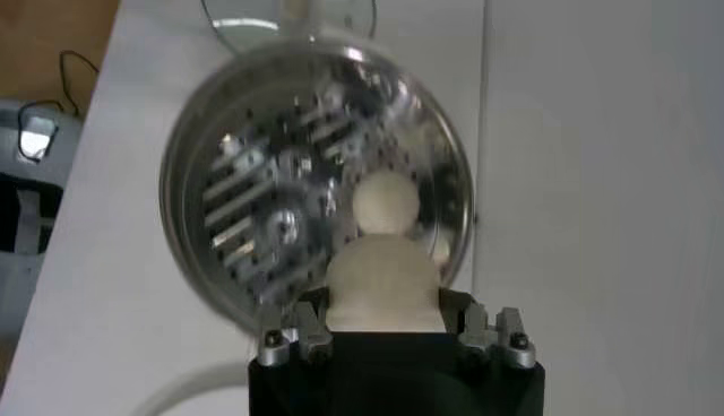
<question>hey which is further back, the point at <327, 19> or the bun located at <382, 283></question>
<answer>The point at <327, 19>.</answer>
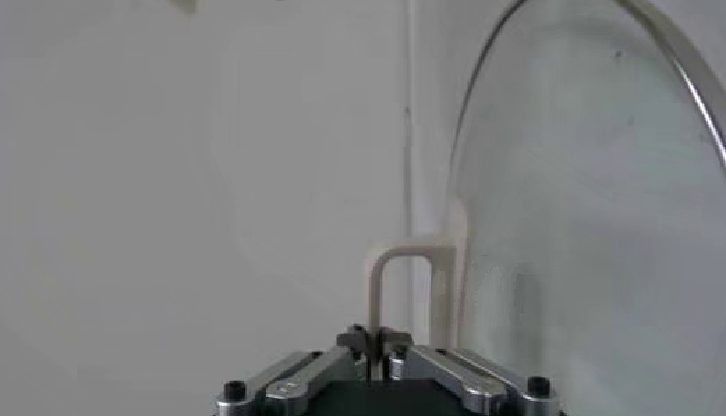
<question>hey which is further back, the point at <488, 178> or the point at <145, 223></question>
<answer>The point at <145, 223>.</answer>
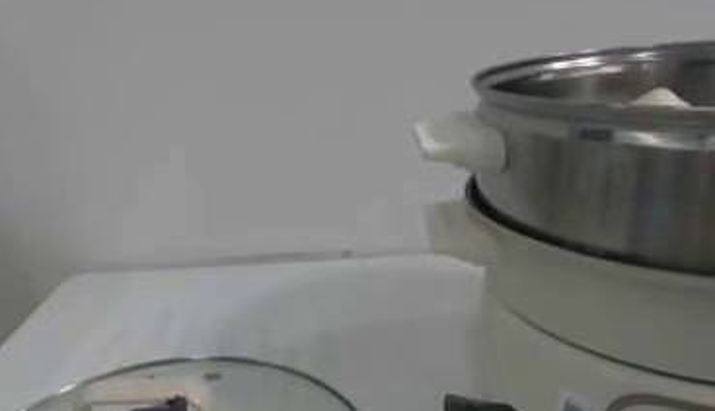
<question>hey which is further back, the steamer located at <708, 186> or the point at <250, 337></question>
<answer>The point at <250, 337>.</answer>
